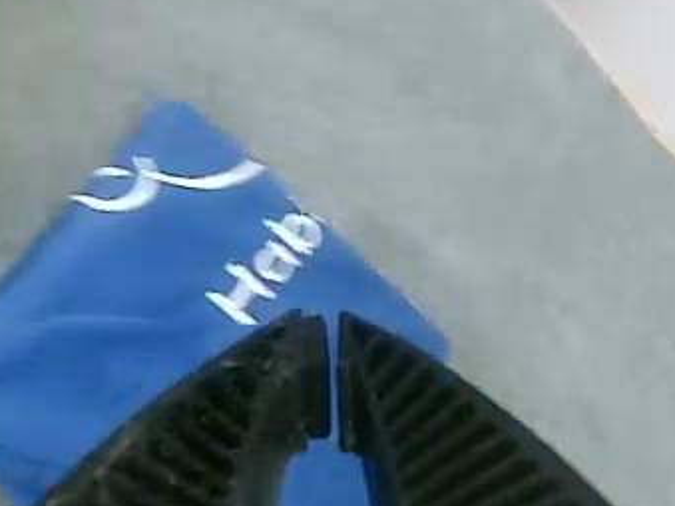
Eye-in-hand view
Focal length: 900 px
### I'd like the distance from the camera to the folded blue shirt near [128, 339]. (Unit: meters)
0.299 m

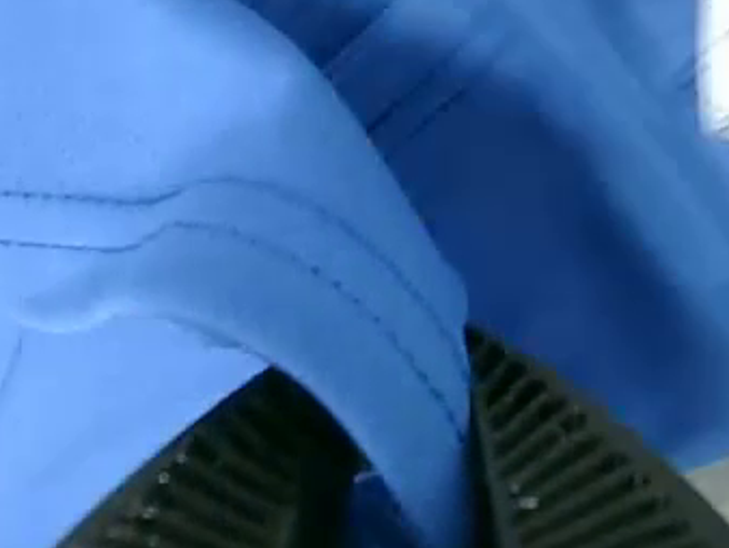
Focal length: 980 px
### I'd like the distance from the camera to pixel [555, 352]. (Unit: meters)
0.176 m

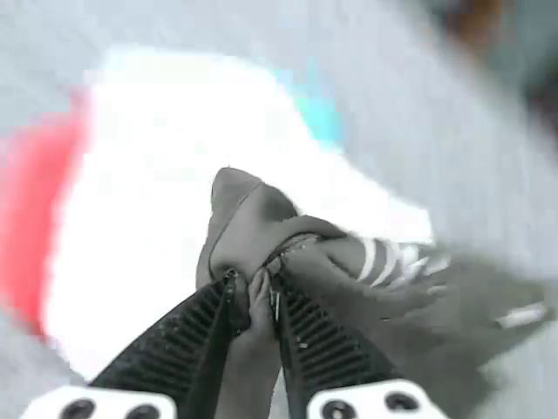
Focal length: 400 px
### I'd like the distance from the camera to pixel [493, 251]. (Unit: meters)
0.347 m

